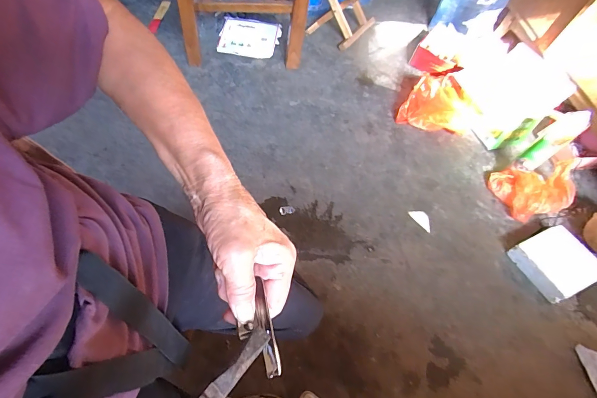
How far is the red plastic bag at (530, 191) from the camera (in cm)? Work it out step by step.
Opposite edges: (486, 186), (572, 175)
Real size ≈ 28.4 cm
Size in pixels = sqrt((572 - 486)^2 + (186 - 175)^2) = 87 px
Focal length ≈ 320 px
Depth = focal length * real size / size in pixels = 320 * 28.4 / 87 = 104.5 cm
